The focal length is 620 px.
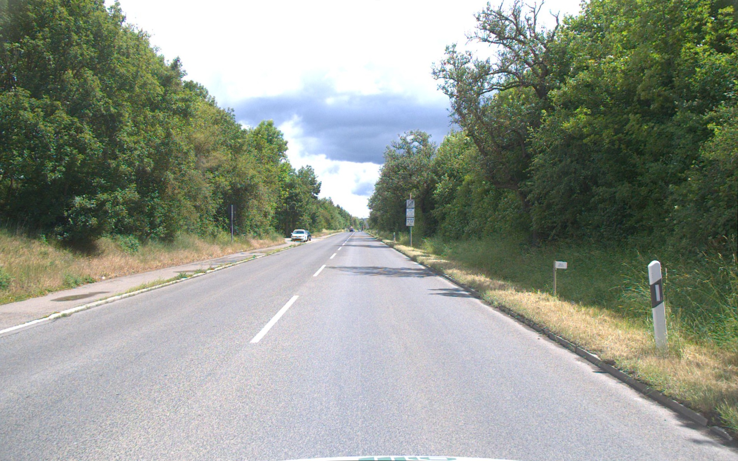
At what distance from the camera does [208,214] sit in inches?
1589

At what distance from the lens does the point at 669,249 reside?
47.1 feet

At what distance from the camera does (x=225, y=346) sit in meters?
8.03

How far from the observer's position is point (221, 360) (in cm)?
718

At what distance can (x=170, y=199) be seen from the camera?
32080mm

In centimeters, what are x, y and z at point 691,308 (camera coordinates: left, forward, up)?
(-503, 987, -124)

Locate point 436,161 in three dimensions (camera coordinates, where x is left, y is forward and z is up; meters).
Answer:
(-5.09, 51.73, 5.21)

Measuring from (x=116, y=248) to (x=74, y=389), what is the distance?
19.0 m

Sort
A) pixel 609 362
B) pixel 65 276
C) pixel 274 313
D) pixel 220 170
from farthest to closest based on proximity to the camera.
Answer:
pixel 220 170 > pixel 65 276 > pixel 274 313 > pixel 609 362

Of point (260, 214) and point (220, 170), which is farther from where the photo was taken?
point (260, 214)

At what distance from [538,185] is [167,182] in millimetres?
18679

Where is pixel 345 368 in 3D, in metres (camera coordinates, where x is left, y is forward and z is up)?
(0.33, 6.81, -1.49)

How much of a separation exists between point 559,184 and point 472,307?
28.0 ft

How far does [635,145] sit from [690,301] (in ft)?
23.7

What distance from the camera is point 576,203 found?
19.9 meters

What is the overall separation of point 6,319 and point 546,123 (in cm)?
1843

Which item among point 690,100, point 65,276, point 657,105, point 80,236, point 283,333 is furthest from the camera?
point 80,236

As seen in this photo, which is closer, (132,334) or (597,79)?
(132,334)

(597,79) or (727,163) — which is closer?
(727,163)

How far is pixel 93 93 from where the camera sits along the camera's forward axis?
797 inches

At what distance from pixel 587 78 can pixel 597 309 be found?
9689mm

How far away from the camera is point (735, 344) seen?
8.13 metres

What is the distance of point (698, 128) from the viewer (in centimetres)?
1362
